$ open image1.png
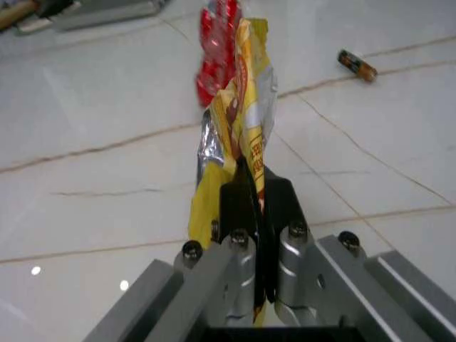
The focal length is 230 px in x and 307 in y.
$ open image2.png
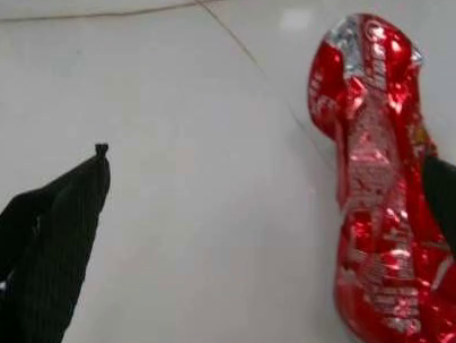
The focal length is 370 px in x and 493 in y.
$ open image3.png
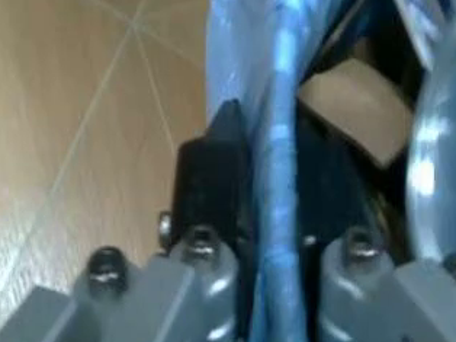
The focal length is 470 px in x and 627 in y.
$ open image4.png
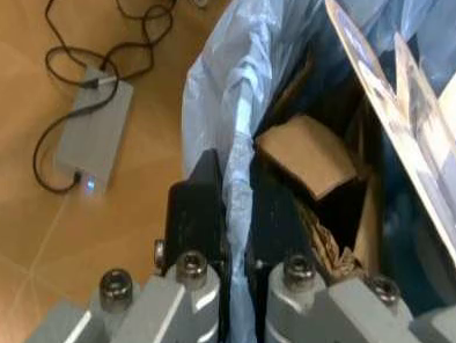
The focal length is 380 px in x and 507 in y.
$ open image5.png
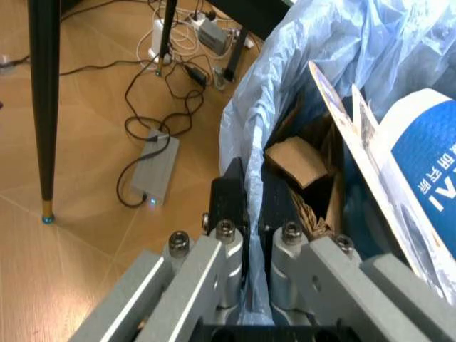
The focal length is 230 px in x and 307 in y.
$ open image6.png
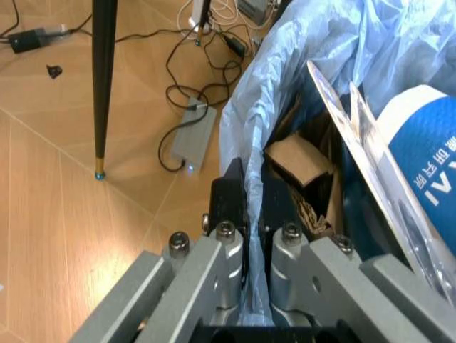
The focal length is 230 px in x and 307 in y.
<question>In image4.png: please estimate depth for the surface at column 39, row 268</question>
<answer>0.772 m</answer>
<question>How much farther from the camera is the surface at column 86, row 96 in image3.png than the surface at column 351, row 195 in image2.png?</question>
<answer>0.198 m</answer>
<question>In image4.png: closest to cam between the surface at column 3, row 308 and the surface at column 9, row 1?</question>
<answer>the surface at column 3, row 308</answer>
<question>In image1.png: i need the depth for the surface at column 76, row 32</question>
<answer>0.364 m</answer>
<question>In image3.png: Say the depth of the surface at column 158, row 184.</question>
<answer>0.342 m</answer>
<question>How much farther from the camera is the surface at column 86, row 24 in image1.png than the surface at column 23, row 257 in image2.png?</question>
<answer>0.299 m</answer>
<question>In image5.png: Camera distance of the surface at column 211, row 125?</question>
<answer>1.242 m</answer>
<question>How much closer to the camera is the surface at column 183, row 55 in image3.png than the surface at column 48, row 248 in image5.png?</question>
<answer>0.341 m</answer>
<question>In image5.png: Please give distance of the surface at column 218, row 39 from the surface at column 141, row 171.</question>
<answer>0.939 m</answer>
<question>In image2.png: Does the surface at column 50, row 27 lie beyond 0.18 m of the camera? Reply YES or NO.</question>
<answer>YES</answer>
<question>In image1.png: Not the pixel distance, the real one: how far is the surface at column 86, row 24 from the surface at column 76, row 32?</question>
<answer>0.020 m</answer>
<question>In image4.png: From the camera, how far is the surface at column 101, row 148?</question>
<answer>0.913 m</answer>
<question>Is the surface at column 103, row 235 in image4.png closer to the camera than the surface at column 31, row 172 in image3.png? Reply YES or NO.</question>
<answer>NO</answer>
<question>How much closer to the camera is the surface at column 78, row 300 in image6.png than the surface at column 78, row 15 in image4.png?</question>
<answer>0.424 m</answer>
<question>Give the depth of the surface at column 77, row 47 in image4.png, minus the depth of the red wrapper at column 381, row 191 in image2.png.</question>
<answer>0.908 m</answer>
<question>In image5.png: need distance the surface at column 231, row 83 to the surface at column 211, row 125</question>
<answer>0.353 m</answer>
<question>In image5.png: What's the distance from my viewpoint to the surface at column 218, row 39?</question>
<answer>1.533 m</answer>
